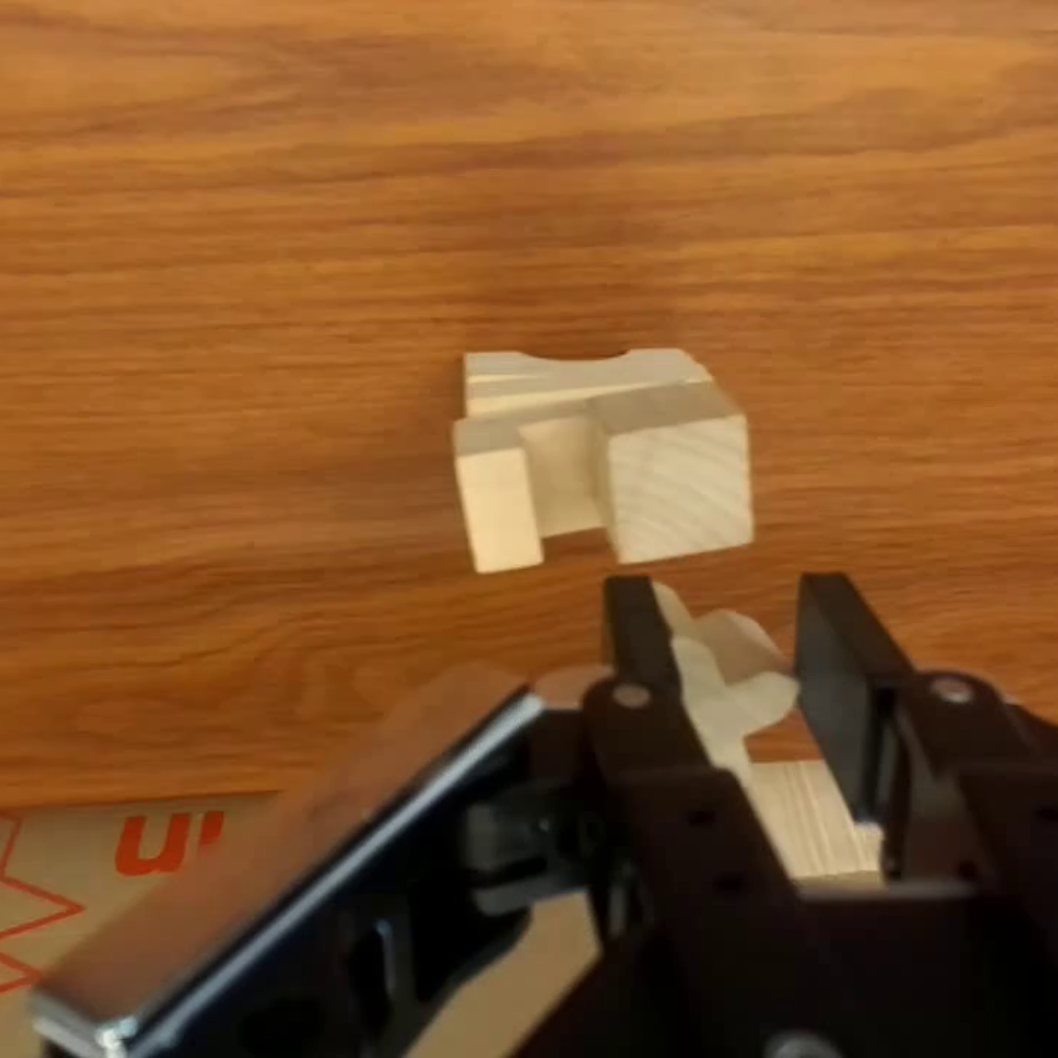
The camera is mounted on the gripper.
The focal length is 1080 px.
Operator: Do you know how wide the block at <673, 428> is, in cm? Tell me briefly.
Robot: The true width of the block at <673, 428> is 3.0 cm.
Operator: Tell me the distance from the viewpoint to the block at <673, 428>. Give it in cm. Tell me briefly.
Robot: In camera coordinates, the block at <673, 428> has a depth of 21.7 cm.
